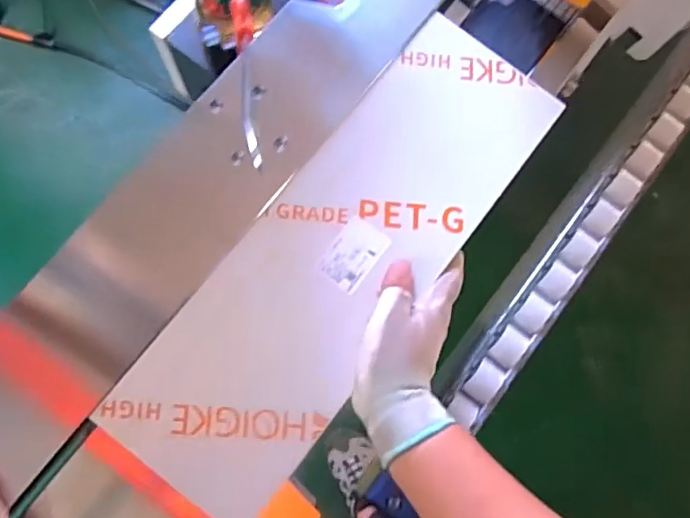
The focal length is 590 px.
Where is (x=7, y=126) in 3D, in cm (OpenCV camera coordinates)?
(-85.6, -33.6, 150.0)

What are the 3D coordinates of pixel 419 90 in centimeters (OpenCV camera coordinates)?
(6.9, -15.6, 54.2)

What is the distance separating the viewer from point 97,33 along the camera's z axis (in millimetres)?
1589

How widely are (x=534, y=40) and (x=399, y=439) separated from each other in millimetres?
405

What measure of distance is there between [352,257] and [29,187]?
1.33 metres

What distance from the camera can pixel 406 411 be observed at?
42.7 centimetres

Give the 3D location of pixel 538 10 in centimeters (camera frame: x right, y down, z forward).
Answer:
(19.4, -24.9, 58.6)

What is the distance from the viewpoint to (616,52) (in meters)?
1.39

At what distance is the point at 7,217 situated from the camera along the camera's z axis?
1.52 m

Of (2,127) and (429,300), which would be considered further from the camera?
(2,127)

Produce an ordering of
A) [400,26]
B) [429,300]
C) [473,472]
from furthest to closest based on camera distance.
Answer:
[400,26] → [429,300] → [473,472]

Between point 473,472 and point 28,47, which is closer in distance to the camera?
point 473,472

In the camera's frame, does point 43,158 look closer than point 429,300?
No

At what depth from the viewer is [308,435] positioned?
0.47m

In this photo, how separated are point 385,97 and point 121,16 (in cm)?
134.5

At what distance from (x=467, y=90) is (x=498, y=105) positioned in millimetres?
32

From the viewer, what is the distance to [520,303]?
53.2 cm

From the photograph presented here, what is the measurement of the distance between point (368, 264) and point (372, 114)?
0.14m

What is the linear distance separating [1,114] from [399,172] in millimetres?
1370

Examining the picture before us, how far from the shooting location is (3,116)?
150.0cm

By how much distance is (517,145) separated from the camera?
1.743 feet

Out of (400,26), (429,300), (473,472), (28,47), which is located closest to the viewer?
(473,472)

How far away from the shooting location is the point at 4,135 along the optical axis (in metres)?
1.51
